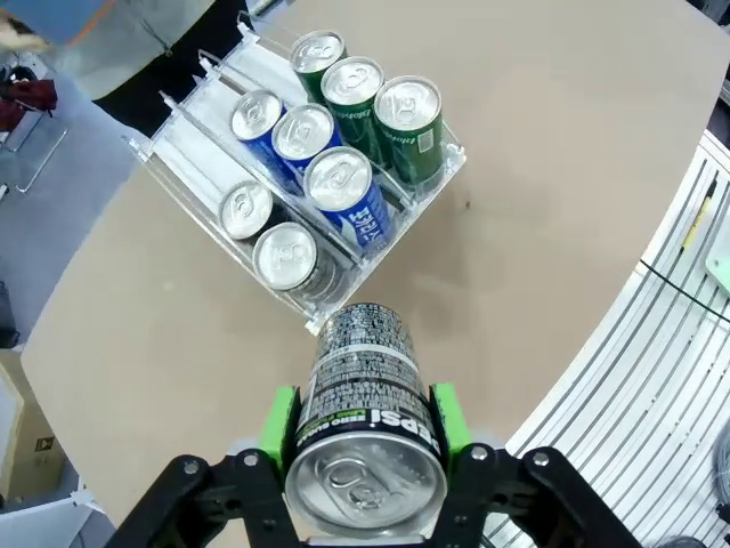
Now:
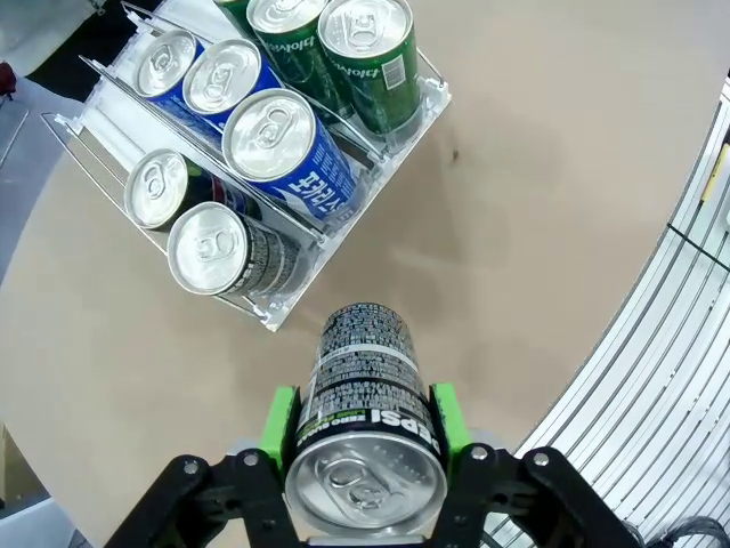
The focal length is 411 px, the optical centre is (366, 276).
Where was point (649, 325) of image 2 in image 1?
[631, 356]
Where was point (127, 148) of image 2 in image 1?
[195, 175]
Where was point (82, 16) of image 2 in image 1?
[152, 55]
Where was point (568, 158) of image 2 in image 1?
[557, 209]
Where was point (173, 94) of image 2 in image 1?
[262, 140]
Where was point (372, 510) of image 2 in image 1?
moved
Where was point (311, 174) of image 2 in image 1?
[365, 209]
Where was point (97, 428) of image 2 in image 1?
[141, 414]
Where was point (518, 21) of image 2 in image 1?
[524, 96]
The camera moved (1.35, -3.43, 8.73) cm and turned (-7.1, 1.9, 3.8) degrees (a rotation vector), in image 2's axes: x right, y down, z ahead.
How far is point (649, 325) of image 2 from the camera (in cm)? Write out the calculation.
Match in image 1: (631, 356)
Lens distortion: too large to triangulate
Depth by eye ≈ 40.9 cm
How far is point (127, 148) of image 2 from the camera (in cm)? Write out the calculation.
Match in image 1: (195, 175)
Lens distortion: too large to triangulate
Depth by eye ≈ 37.3 cm
